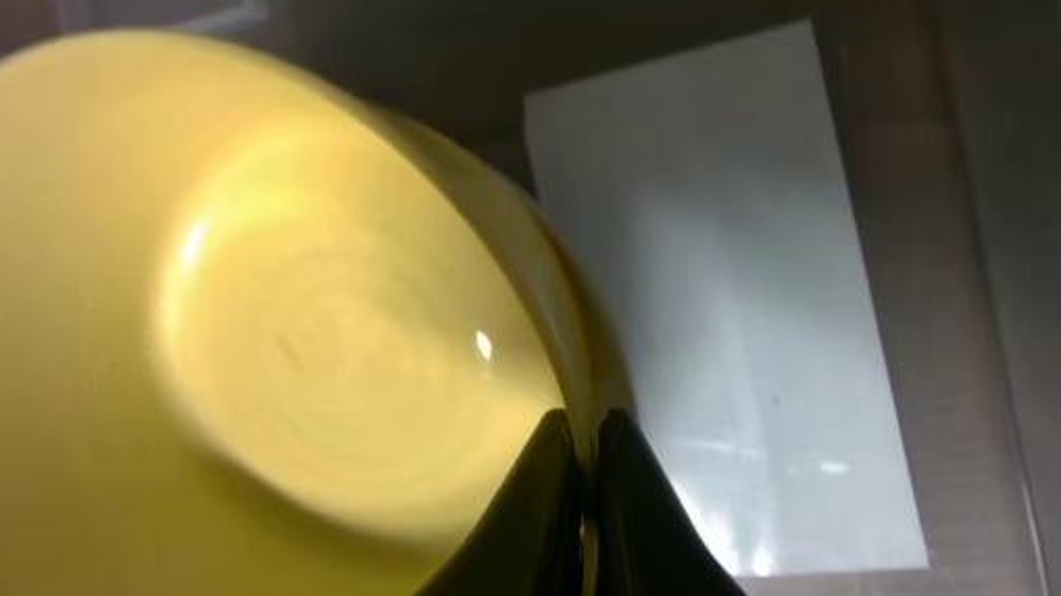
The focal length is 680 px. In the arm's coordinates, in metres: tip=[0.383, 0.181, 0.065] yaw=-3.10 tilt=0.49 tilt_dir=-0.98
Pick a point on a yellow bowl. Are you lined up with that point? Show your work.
Yellow bowl: pixel (257, 349)
Where the gripper would land: (662, 359)
Offset right in the image ≈ -0.086 m
Offset up in the image ≈ 0.005 m
Image right, in the arm's axes = (cos(yaw), sin(yaw)) = (cos(-3.10), sin(-3.10)) = (-0.999, -0.042)
Image up, in the arm's axes = (-sin(yaw), cos(yaw)) = (0.042, -0.999)
Move = offset right × image right + offset up × image up = -0.086 × (-0.999, -0.042) + 0.005 × (0.042, -0.999) = (0.086, -0.001) m
Goal = tip + move = (0.383, 0.181) + (0.086, -0.001) = (0.469, 0.180) m
Distance to move = √(0.086² + (-0.001)²) = 0.086 m
Lined up (within 0.02 m)? 0.086 ≥ 0.02, so no
